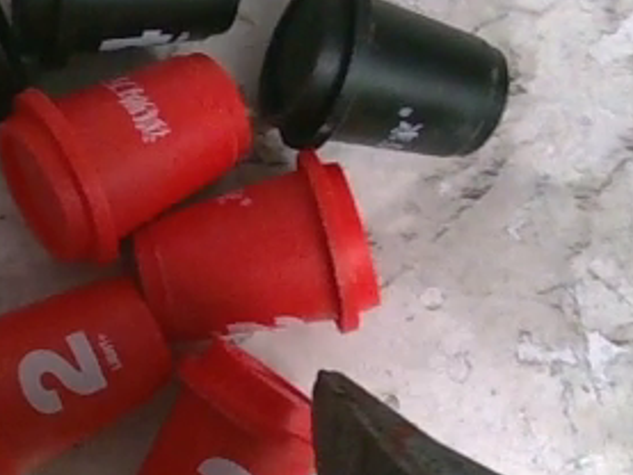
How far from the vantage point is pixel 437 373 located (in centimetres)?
20.3

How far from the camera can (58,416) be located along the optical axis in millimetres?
153

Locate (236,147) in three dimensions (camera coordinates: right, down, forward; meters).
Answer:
(-0.016, -0.017, 0.176)

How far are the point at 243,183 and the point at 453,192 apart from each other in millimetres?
48

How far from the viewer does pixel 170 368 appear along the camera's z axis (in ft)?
0.549

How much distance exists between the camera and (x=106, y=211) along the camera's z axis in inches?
6.16

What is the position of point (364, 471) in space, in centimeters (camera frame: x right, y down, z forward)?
(0.6, 3.0, 11.7)

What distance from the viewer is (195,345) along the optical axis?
173 mm

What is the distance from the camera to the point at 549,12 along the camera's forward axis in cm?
22.0

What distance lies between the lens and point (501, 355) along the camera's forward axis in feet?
0.680

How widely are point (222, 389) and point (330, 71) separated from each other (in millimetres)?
62

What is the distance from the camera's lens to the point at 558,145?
21.6 cm

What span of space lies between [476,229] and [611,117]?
42mm

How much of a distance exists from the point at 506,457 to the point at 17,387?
4.35 inches

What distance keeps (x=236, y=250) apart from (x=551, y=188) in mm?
84

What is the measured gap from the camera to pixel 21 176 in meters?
0.166

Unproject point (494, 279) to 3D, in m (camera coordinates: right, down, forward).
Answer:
(0.038, 0.010, 0.209)

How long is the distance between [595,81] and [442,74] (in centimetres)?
5.6
